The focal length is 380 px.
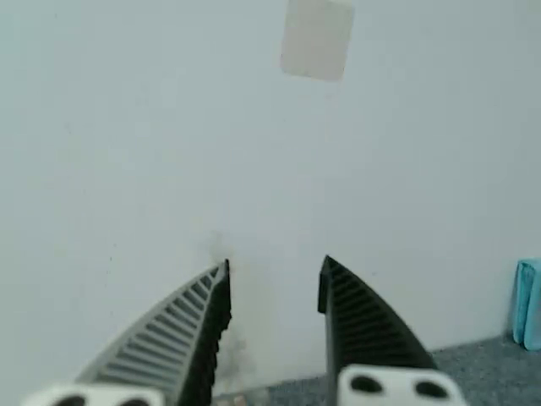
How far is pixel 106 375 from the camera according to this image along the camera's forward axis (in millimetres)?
76

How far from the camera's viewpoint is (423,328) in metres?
0.446

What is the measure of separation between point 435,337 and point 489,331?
3.13 inches

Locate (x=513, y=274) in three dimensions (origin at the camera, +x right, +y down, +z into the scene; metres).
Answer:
(0.293, 0.087, 0.453)

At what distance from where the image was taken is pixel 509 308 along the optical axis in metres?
0.474

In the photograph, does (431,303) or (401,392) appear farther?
(431,303)

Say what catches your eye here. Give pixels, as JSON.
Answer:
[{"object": "wall", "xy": [127, 127]}]

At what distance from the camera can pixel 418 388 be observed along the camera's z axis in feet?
0.226

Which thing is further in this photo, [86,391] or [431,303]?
[431,303]

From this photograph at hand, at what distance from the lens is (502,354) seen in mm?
427

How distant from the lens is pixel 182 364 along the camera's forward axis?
0.262ft

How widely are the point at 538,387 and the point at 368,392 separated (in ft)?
1.465

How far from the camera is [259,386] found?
1.191ft

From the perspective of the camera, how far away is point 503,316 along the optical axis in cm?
47.4

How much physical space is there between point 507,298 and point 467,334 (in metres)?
0.066

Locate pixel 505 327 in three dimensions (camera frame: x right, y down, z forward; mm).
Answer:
(301, 159, 482)
